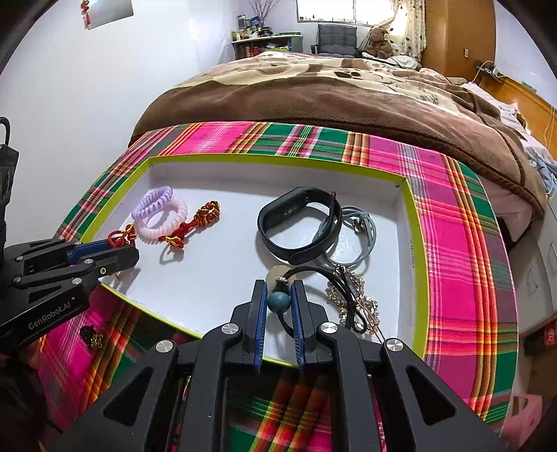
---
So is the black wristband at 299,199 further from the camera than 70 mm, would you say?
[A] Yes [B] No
[A]
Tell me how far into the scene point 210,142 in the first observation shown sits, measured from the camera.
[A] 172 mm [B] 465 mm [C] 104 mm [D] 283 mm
[D]
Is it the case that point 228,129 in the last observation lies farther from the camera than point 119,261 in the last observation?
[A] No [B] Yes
[B]
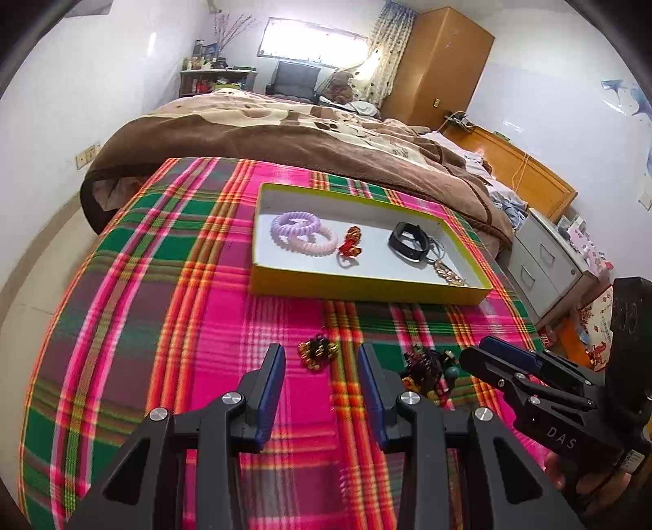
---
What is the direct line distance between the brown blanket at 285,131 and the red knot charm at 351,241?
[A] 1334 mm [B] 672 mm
[B]
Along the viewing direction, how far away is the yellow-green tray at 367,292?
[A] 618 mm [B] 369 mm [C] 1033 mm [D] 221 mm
[D]
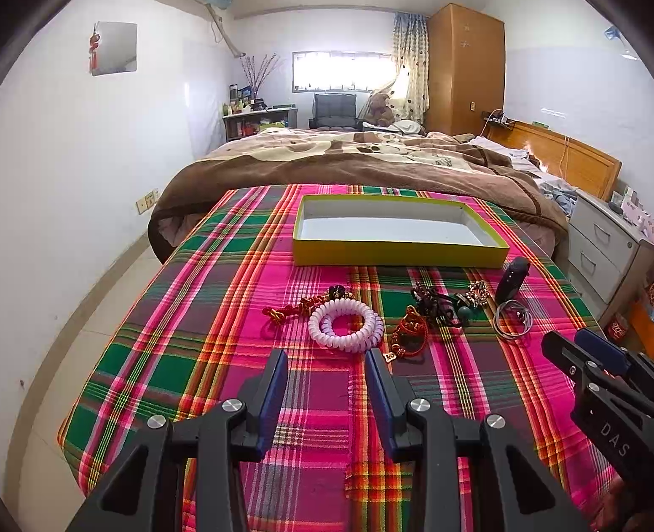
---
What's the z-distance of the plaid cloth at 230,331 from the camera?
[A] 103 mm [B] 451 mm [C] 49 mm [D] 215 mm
[D]
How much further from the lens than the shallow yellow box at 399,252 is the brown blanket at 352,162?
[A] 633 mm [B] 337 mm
[A]
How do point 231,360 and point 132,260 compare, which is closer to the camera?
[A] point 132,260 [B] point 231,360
[B]
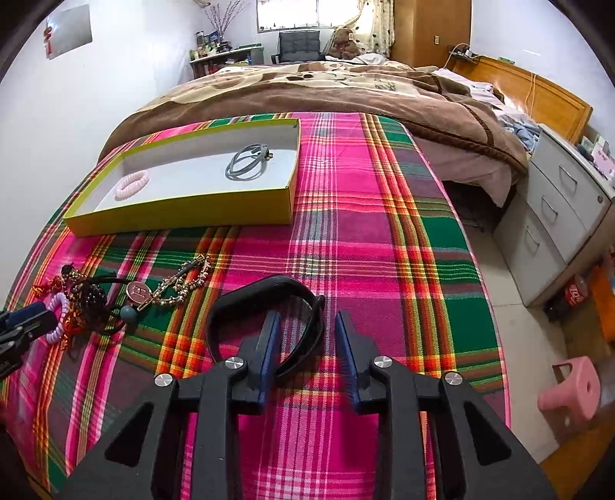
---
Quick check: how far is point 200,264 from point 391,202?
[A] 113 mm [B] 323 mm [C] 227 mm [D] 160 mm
[D]
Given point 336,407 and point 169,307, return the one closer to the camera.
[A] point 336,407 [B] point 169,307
[A]
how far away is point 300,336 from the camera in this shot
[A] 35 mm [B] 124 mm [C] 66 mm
[B]
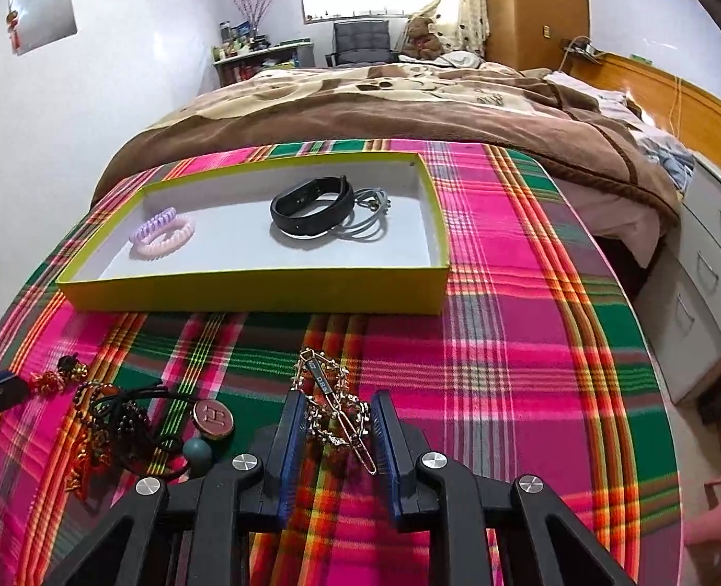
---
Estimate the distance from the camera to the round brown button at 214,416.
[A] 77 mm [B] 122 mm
[B]
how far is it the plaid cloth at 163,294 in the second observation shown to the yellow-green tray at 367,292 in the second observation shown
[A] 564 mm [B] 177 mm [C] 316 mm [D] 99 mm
[B]
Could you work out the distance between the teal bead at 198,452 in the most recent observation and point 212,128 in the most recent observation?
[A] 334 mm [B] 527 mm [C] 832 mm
[C]
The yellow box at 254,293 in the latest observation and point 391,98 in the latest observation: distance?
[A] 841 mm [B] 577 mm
[A]
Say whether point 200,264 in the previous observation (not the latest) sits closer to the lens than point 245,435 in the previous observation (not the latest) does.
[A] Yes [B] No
[B]
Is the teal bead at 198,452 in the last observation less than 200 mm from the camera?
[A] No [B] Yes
[B]
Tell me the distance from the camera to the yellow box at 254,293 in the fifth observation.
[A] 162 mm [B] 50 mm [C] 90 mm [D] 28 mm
[A]
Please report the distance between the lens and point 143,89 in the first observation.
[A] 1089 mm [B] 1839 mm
[A]
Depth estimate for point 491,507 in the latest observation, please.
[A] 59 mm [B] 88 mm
[A]
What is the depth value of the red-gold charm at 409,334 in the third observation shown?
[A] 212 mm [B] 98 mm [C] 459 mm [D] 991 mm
[A]
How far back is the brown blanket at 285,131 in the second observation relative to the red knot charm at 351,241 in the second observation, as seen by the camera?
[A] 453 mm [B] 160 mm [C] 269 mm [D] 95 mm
[A]
